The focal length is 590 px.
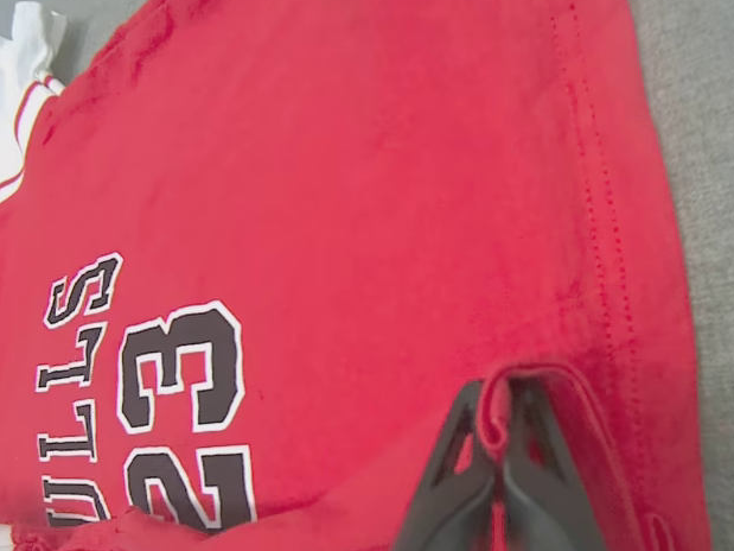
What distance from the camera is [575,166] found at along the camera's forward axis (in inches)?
4.81

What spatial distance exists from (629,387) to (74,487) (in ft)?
0.782

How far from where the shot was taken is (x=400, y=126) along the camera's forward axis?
0.159m

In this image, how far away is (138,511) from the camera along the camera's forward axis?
0.733 feet

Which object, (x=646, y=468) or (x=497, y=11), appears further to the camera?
(x=497, y=11)

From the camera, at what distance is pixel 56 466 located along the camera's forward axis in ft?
0.894

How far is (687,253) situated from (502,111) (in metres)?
0.055

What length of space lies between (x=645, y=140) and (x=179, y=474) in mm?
179

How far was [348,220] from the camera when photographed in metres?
0.169

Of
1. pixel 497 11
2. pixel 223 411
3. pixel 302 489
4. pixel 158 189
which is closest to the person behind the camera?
pixel 497 11

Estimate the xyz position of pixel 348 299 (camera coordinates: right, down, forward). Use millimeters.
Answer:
(-5, 7, 164)

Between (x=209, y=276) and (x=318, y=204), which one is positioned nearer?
(x=318, y=204)

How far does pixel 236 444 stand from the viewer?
0.189 meters

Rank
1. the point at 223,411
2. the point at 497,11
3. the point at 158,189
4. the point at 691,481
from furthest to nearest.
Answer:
the point at 158,189 > the point at 223,411 > the point at 497,11 > the point at 691,481

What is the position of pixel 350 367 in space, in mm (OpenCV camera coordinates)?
(-4, 25, 160)

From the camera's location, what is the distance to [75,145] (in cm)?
29.8

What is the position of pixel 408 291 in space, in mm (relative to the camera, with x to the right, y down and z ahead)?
(10, 4, 150)

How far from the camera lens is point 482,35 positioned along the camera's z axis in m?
0.143

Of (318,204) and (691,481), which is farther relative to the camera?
(318,204)

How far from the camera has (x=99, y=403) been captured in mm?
251

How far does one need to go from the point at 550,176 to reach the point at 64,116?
0.837ft

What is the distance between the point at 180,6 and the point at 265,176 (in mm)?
90
